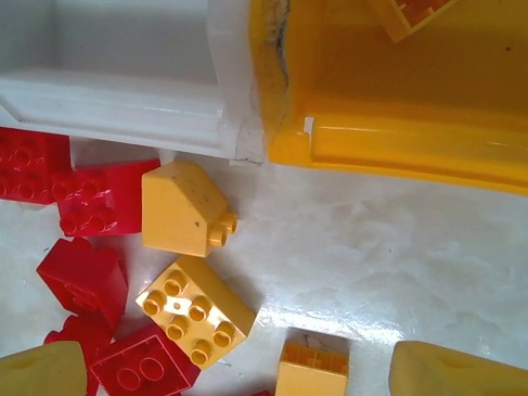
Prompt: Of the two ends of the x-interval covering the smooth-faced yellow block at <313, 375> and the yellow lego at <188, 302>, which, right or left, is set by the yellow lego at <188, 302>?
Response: left

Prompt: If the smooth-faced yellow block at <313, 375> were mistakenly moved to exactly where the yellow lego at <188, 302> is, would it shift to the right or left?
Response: left

